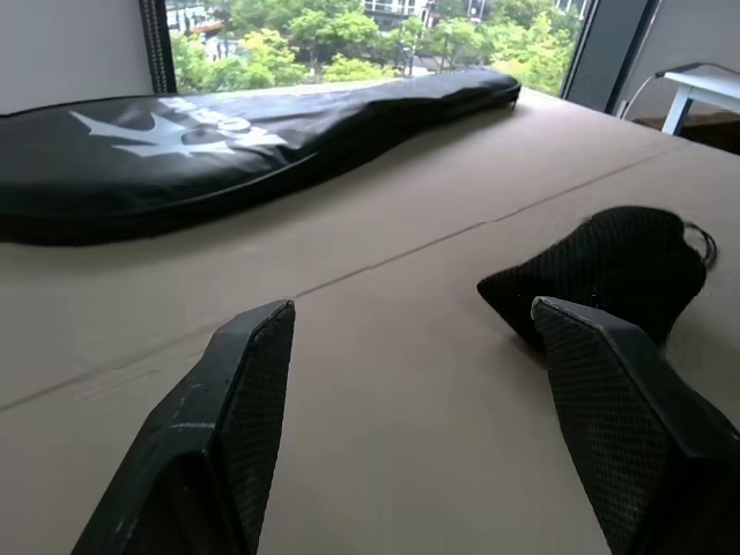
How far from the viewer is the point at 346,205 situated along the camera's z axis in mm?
358

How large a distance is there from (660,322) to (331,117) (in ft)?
1.06

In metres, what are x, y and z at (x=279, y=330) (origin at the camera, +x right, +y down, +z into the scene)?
(-0.018, 0.010, 0.089)

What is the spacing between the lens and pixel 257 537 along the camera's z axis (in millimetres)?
71

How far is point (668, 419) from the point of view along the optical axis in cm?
6.0

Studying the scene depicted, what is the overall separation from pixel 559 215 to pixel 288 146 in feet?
0.77

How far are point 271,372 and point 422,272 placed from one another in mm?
217

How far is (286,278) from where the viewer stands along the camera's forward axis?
27.4cm

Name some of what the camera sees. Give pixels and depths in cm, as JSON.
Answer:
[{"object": "pouch", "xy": [613, 272], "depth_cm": 22.4}]

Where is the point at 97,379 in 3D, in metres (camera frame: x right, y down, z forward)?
(-0.120, 0.045, 0.199)

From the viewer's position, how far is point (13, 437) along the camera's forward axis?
172 millimetres

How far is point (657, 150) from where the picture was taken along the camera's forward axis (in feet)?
1.86

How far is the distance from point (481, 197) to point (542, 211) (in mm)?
53

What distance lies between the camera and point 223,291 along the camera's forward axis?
10.17 inches

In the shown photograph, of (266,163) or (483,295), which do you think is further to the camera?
(266,163)

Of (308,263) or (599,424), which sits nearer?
(599,424)

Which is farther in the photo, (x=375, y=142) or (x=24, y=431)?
(x=375, y=142)

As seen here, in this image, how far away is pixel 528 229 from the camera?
1.170ft
